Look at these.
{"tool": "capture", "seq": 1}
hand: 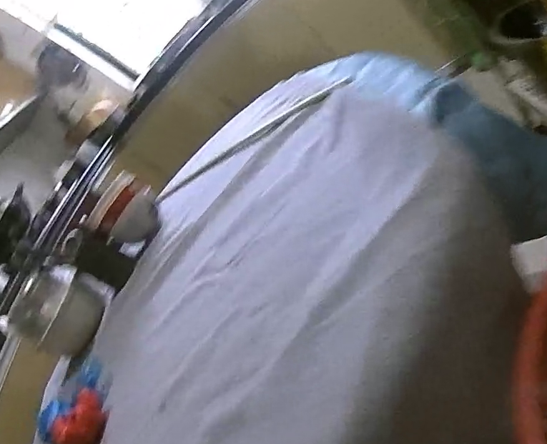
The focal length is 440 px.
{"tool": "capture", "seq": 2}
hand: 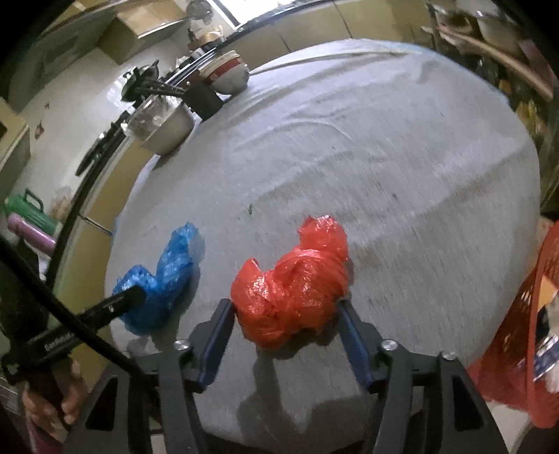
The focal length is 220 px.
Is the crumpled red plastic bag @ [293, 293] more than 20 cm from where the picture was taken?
nope
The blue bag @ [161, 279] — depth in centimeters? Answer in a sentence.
From the viewpoint of this photo, the blue bag @ [161, 279] is 18.8 cm away.
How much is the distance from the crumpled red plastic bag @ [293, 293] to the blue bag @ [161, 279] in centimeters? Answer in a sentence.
The distance separating the crumpled red plastic bag @ [293, 293] and the blue bag @ [161, 279] is roughly 14.9 cm.
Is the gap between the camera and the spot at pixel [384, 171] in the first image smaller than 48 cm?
yep
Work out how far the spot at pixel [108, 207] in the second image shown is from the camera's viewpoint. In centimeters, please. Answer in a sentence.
The distance from the camera to the spot at pixel [108, 207] in the second image shown is 53.7 cm.
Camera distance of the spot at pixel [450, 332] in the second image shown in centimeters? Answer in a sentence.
The spot at pixel [450, 332] in the second image shown has a depth from the camera of 9.0 cm.
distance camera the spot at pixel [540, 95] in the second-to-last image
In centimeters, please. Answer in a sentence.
Measured from the camera, the spot at pixel [540, 95] in the second-to-last image is 87.8 cm away.
